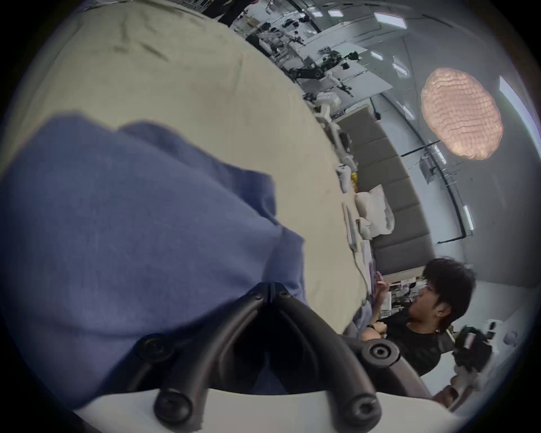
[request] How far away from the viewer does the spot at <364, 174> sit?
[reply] From the lens, the spot at <364, 174> is about 83.4 cm away.
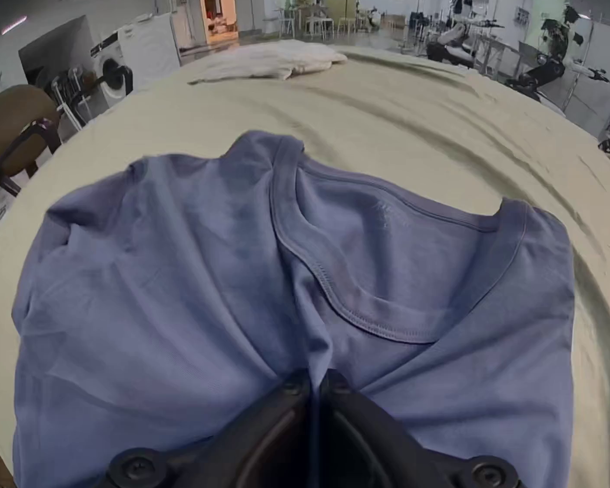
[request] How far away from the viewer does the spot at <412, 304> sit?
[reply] From the lens, the spot at <412, 304> is about 13.8 cm away.
